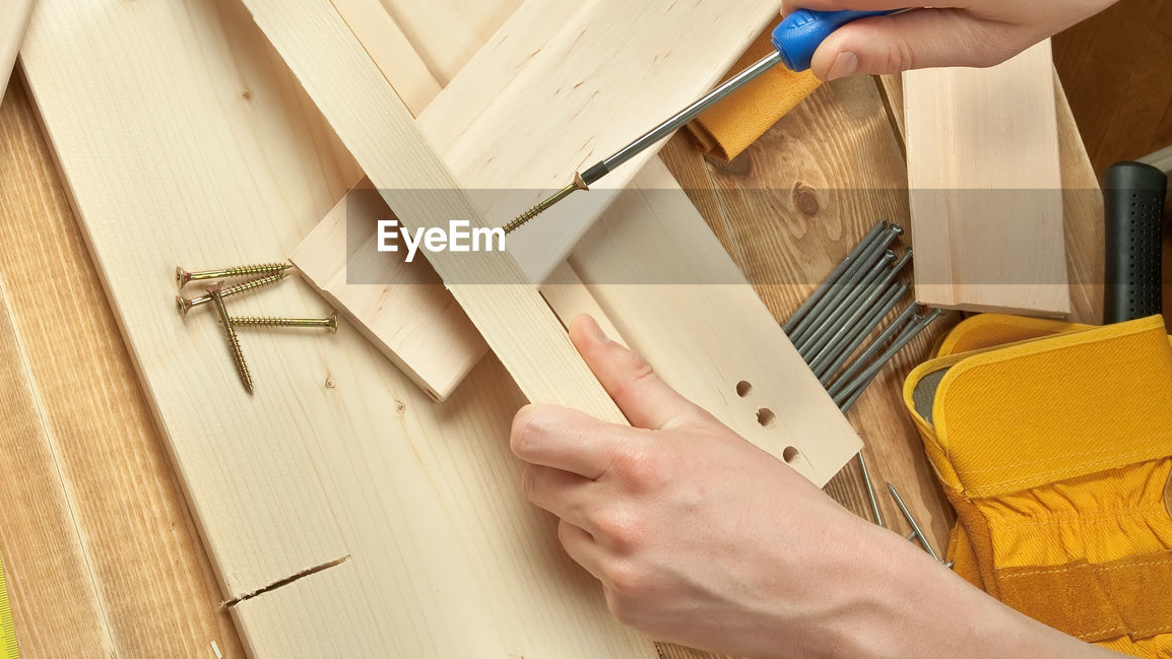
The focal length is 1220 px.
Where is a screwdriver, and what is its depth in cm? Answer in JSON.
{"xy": [787, 52], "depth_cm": 45.4}
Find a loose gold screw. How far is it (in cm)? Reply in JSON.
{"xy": [233, 338], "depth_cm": 46.1}
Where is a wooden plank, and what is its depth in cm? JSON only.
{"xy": [315, 404], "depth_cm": 46.9}
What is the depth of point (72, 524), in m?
0.460
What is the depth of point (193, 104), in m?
0.482
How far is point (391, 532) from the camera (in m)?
0.466
